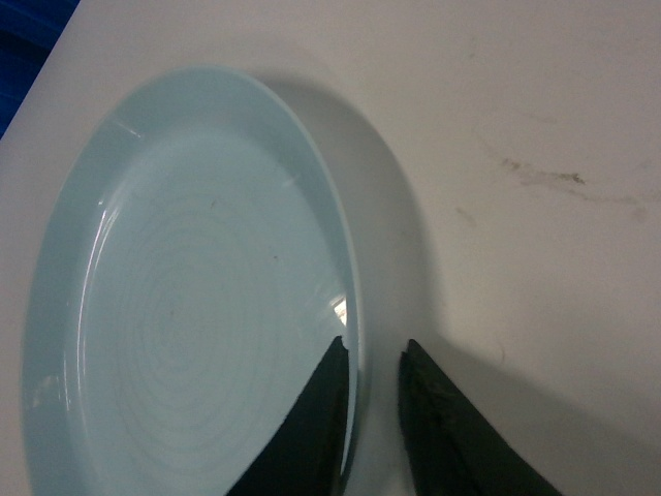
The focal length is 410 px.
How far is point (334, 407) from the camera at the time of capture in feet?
0.24

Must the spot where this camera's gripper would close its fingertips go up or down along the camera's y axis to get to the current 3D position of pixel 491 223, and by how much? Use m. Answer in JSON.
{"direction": "up", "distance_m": 0.031}

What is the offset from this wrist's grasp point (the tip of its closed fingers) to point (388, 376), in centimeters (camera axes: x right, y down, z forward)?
(0.4, 0.6, 0.0)

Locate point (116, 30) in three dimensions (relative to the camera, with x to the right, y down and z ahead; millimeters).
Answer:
(-121, -126, 227)

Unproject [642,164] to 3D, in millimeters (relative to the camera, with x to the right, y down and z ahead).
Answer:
(62, -19, 83)

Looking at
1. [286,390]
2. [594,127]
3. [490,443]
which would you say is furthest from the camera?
[286,390]

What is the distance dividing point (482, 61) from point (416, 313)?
66 mm

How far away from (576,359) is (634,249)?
0.97 inches

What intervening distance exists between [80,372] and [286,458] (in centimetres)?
16.0

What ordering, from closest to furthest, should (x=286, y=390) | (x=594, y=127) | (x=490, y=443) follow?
1. (x=490, y=443)
2. (x=594, y=127)
3. (x=286, y=390)

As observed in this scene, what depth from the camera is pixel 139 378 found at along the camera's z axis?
157 millimetres

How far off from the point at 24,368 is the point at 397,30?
0.651 ft

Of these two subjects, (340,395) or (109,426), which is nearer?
(340,395)

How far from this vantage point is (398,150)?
11.4 cm

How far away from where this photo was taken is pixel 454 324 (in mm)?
99

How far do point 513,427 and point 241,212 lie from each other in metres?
0.10

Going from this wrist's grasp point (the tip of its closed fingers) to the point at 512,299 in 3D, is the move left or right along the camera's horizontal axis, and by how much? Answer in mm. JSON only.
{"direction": "right", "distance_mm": 31}

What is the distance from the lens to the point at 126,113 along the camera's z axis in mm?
163

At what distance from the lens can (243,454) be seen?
0.405 ft

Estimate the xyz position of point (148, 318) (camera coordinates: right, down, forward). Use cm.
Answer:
(-7.2, 2.3, 15.9)

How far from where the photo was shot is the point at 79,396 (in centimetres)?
18.0

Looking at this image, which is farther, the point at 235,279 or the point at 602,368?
the point at 235,279

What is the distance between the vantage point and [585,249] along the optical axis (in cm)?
8.6

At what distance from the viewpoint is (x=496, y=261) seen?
9.6 cm

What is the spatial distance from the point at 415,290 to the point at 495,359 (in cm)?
2.4

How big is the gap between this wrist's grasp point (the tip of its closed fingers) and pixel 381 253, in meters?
0.03
